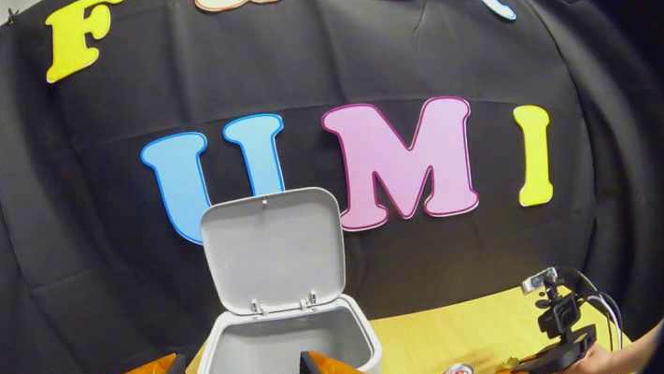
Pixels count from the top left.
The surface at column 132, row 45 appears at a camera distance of 538 millimeters.
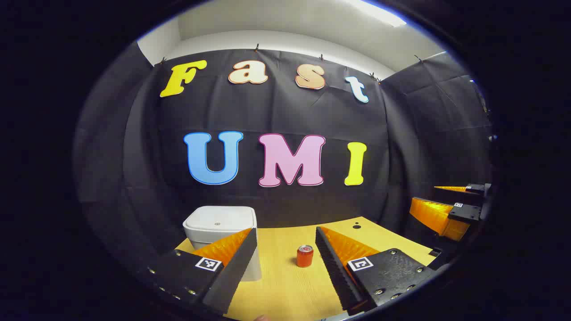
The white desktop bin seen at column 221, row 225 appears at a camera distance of 314 millimeters.
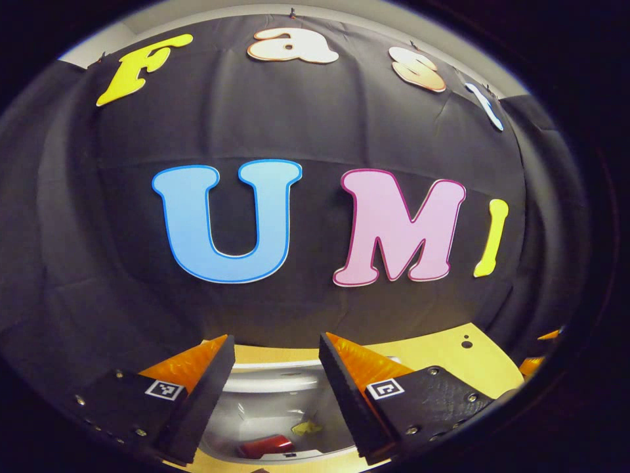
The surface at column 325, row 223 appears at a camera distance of 467 millimeters.
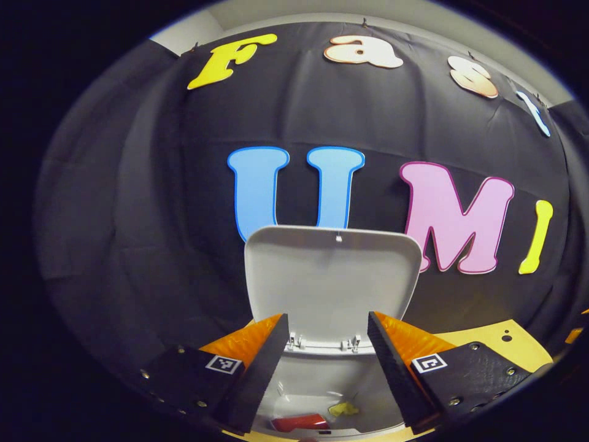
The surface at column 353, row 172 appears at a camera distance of 422 millimeters.
